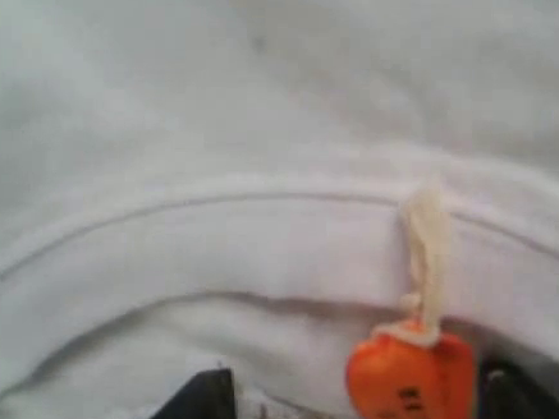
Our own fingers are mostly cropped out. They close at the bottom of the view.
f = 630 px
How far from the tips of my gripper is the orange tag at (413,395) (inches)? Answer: 0.5 inches.
